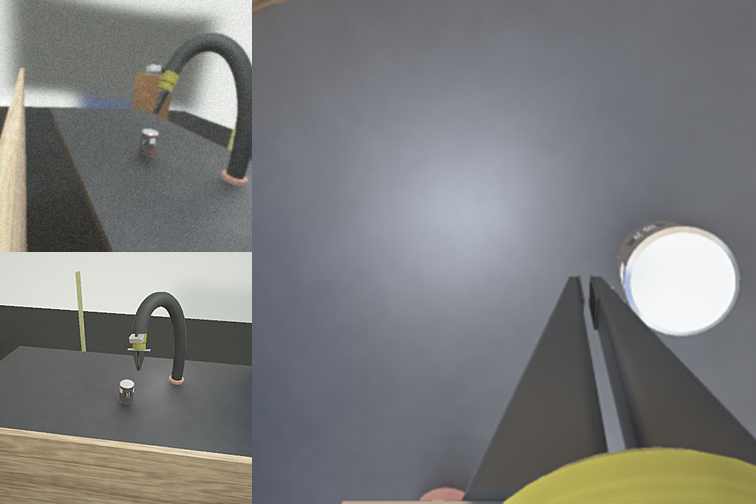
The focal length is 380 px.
depth of the spot at pixel x=405, y=94:
386 millimetres
range offset the spot at pixel x=259, y=364 behind the can at x=678, y=277:
232 millimetres
lens-to-spot at pixel x=460, y=13 distance:
363 millimetres
depth reading for the spot at pixel x=434, y=202:
392 millimetres
depth at the spot at pixel x=580, y=193:
354 millimetres
real distance the can at x=678, y=277 to the spot at pixel x=405, y=94:
310 millimetres
measured distance the spot at pixel x=460, y=13 to the spot at pixel x=434, y=202:
180 millimetres
the spot at pixel x=435, y=290 camera range:
403 millimetres
